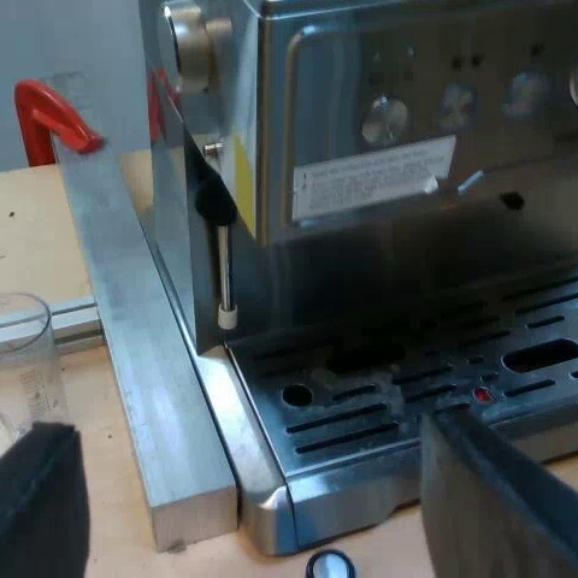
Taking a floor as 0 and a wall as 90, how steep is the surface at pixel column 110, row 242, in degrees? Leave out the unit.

1

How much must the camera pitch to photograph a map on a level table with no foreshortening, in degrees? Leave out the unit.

49

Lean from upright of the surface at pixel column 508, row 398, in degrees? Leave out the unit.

87

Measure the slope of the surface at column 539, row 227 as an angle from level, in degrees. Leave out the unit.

88

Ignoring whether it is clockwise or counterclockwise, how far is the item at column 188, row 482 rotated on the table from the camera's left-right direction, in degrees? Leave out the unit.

69

